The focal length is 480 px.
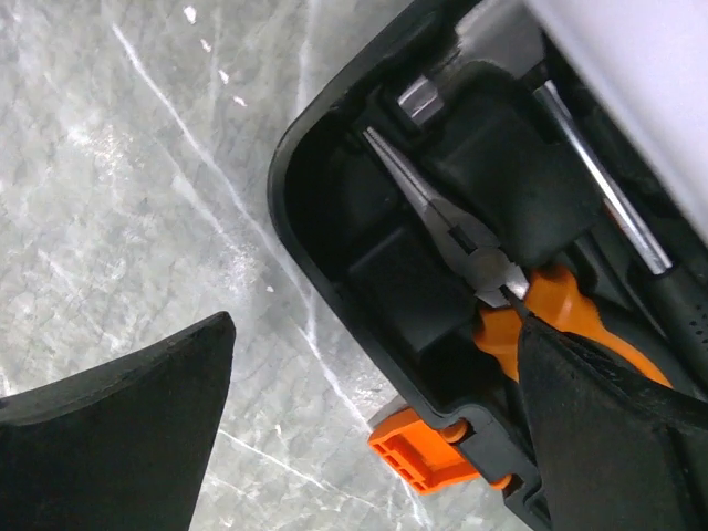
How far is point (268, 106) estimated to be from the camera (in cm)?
16.4

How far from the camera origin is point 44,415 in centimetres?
7.5

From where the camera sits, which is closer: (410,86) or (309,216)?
(410,86)

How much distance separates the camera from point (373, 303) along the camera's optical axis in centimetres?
15.3

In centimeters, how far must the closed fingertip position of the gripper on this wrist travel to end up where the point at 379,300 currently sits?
0.8

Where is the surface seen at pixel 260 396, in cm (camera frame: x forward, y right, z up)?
(19.8, -3.8, -5.3)

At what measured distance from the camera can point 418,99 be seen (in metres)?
0.136

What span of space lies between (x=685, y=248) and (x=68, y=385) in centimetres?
18.0

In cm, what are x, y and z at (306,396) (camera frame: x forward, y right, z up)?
(19.7, -1.9, -5.4)

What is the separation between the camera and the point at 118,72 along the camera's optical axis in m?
0.163

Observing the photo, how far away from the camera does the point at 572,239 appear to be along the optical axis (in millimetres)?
145

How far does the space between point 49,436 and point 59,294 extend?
5.27 inches

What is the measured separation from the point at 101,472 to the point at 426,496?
0.528 feet

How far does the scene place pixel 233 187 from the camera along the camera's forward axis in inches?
6.80

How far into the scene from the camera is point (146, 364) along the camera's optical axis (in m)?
0.103

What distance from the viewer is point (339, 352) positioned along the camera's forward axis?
19.1 centimetres

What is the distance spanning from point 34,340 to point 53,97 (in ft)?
0.302

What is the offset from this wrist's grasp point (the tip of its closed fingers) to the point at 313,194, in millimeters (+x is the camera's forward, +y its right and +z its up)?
(13, -20, 42)

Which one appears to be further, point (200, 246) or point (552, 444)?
point (200, 246)

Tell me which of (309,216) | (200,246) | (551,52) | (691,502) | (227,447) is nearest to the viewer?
(691,502)

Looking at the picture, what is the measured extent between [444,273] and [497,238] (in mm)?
20

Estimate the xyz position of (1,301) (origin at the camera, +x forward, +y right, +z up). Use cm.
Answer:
(19.0, -13.2, -1.4)

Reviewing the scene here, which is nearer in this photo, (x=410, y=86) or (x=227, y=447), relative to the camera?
(x=410, y=86)

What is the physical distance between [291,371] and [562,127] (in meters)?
0.133

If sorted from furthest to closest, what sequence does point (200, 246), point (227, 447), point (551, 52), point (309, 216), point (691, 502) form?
point (227, 447) → point (200, 246) → point (309, 216) → point (551, 52) → point (691, 502)

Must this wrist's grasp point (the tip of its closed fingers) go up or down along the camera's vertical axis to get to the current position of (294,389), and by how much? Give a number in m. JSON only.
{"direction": "down", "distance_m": 0.032}

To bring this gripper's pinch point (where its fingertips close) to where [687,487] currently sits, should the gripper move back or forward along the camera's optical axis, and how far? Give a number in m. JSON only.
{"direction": "back", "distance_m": 0.090}
